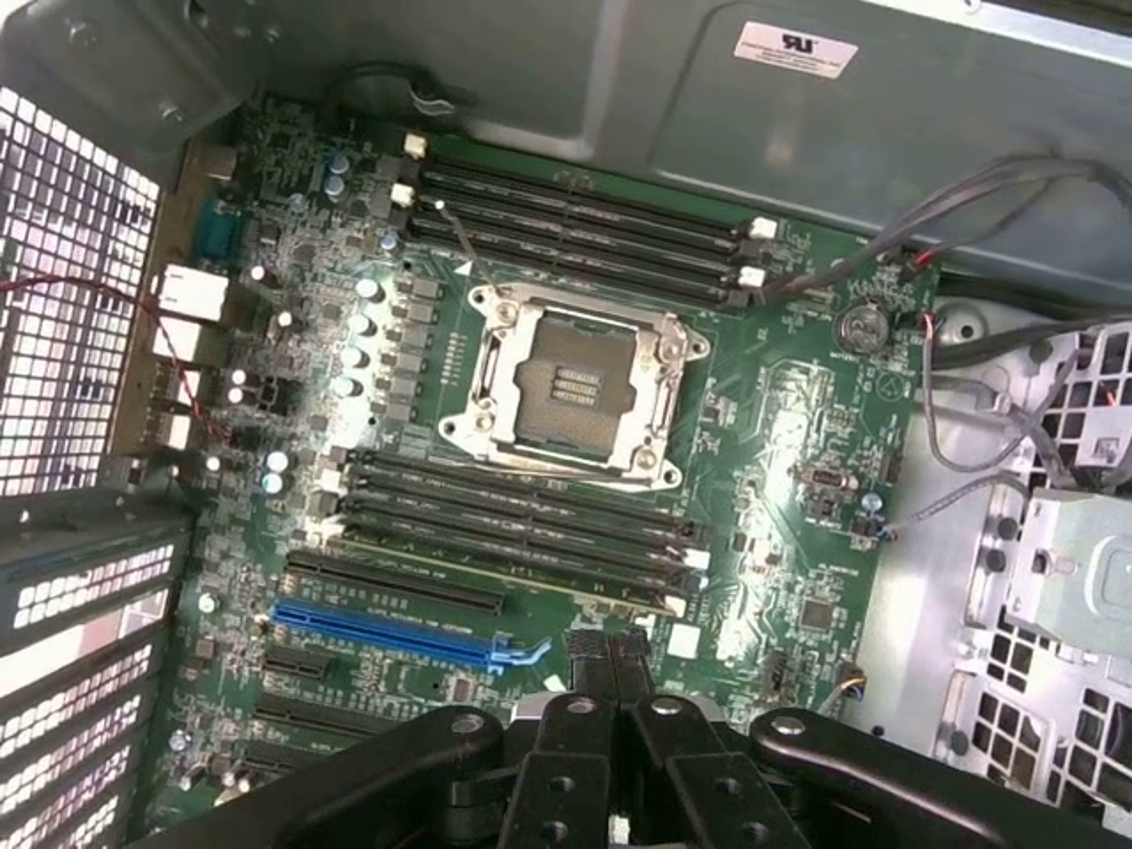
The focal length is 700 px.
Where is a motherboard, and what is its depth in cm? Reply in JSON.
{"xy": [513, 398], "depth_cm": 28.6}
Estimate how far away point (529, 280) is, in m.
0.291
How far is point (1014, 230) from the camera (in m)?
0.265
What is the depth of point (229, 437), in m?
0.271
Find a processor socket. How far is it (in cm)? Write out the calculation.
Location: (575, 384)
Opposite edges: (476, 368), (675, 409)
Span in pixels = √((675 - 476)² + (409 - 368)²) = 203 px
Physical span ≈ 8.4 cm
Distance = focal length × physical span / span in pixels = 700 × 8.4 / 203 = 29.0 cm
